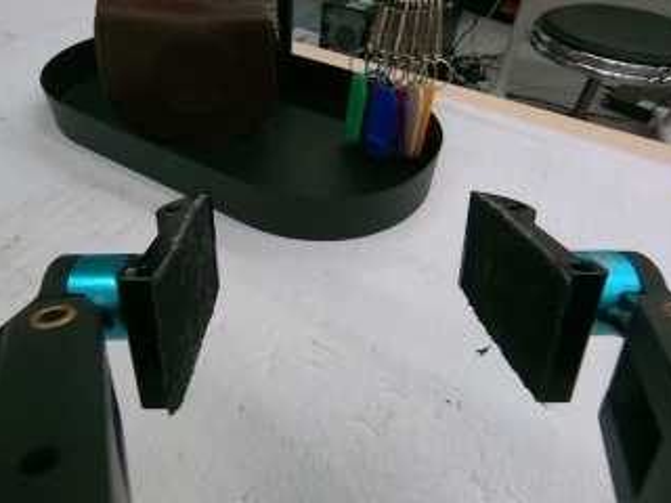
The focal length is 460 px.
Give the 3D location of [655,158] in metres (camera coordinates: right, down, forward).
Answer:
(0.237, -0.070, 0.355)

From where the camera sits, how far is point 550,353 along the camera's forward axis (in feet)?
0.28

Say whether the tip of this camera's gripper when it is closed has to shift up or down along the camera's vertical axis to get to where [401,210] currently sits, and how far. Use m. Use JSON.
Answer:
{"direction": "up", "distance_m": 0.031}

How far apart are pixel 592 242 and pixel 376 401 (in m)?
0.17

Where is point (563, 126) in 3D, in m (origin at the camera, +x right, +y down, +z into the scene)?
(0.190, -0.105, 0.395)

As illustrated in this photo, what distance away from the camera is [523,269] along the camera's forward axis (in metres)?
0.09

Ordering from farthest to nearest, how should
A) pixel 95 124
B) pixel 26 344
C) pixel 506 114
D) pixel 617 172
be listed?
pixel 506 114, pixel 617 172, pixel 95 124, pixel 26 344

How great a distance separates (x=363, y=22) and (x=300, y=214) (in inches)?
54.40

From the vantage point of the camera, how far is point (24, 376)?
0.06 m

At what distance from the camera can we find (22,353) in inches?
2.40

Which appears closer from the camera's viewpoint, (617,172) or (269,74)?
(269,74)

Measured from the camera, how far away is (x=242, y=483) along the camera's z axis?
157mm

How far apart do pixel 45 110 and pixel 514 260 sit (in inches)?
14.24

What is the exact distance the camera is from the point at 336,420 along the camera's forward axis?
17.7 centimetres

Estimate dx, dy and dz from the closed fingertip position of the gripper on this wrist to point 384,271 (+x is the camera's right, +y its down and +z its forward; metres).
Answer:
(0.024, 0.002, 0.124)

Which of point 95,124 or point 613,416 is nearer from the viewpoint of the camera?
point 613,416

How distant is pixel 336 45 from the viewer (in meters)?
1.52

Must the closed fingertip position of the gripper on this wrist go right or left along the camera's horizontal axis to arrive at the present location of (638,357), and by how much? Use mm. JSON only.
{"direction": "right", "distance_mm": 45}

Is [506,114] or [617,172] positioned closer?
[617,172]

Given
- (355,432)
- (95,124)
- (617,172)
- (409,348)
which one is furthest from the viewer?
(617,172)

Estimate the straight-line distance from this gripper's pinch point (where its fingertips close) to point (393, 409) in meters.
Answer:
0.09

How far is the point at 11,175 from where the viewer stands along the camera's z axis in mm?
268

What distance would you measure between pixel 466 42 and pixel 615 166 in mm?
2097

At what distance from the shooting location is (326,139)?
319mm

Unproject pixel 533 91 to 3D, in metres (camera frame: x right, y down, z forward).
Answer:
(0.791, -0.644, 1.881)

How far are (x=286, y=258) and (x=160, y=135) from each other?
0.14 meters

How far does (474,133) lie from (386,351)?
0.692 ft
